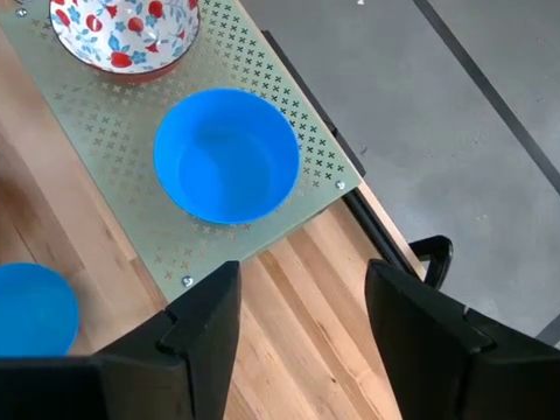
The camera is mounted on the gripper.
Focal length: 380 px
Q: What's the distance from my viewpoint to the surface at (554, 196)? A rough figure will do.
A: 1699 mm
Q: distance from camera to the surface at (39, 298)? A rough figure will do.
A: 404 mm
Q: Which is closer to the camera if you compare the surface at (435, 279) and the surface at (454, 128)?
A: the surface at (435, 279)
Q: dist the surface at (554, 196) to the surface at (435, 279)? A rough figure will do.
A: 1605 mm
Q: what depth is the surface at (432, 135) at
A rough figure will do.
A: 1638 mm
